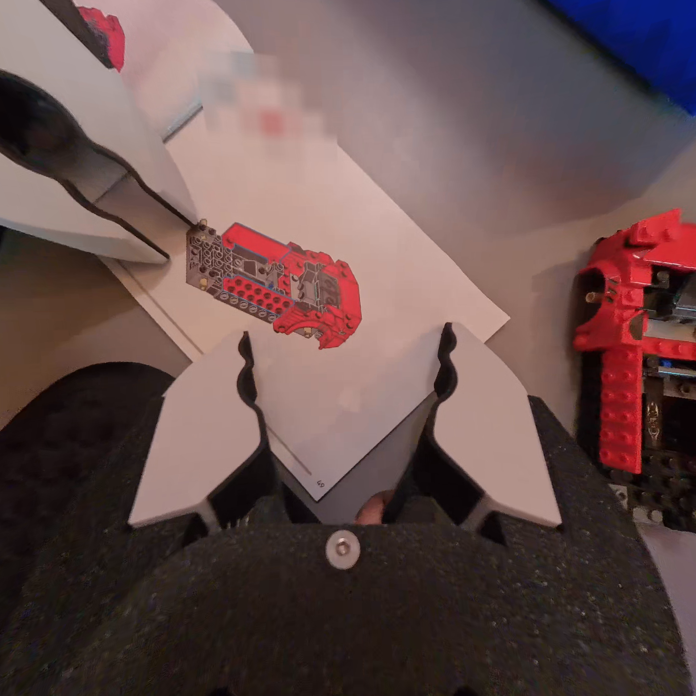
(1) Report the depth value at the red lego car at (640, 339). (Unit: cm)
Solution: Close to 11cm.
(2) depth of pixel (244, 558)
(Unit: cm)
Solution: Close to 5cm.
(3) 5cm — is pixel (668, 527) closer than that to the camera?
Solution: no
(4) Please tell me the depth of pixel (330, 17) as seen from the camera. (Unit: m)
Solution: 0.15m or so.
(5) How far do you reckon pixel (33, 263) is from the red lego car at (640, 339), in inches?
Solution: My estimate is 11in.
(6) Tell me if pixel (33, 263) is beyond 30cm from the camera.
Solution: no
